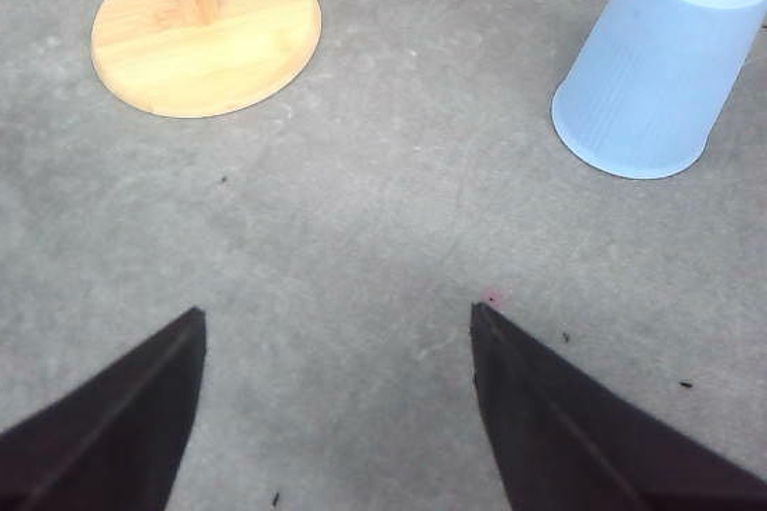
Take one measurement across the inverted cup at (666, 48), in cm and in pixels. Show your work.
True span ≈ 7.0 cm
Opposite edges: (603, 12), (733, 87)
Apparent span = sqrt((733 - 603)^2 + (87 - 12)^2) = 150 px
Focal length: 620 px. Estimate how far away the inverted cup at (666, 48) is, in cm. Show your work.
Distance = focal length * true span / apparent span = 620 * 7.0 / 150 = 28.9 cm
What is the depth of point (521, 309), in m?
0.302
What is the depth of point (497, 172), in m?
0.345
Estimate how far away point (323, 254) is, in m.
0.324
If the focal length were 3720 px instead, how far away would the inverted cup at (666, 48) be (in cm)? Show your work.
Distance = focal length * true span / apparent span = 3720 * 7.0 / 150 = 173.6 cm
